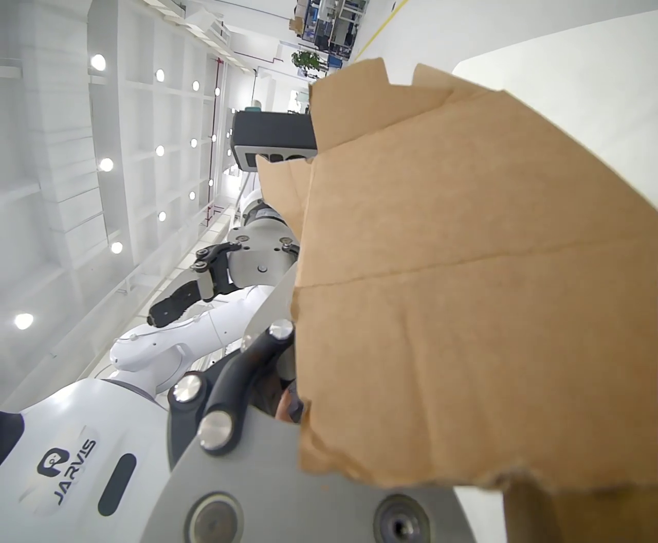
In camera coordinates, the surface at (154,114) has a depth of 487.2 centimeters.
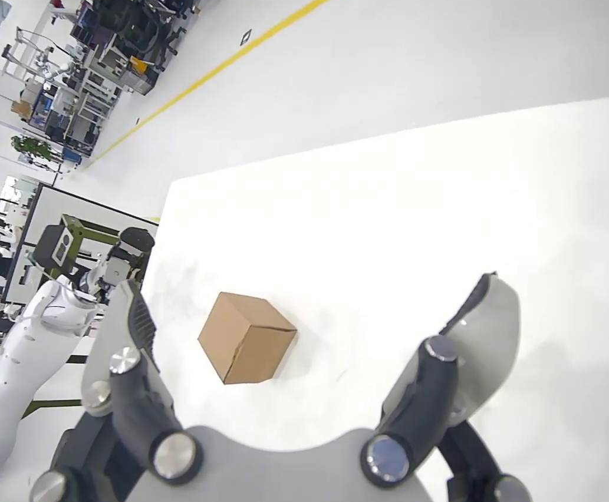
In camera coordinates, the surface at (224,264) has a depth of 51.4 centimeters.
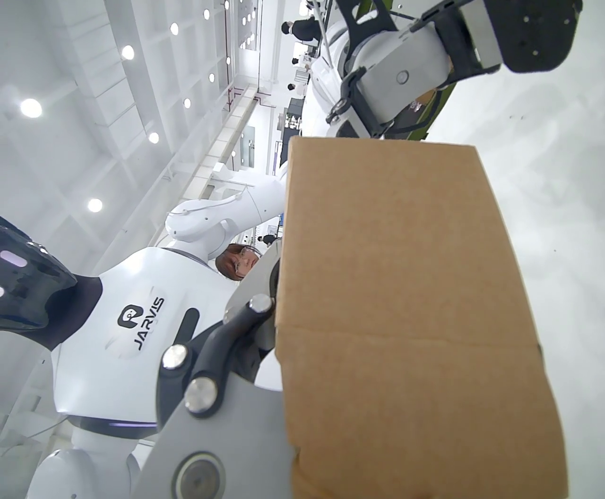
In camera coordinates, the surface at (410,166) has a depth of 8.5 centimeters.
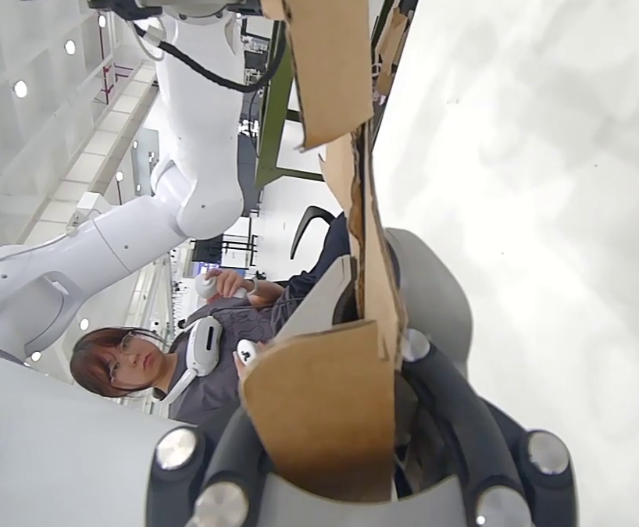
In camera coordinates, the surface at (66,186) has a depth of 580.5 centimeters.
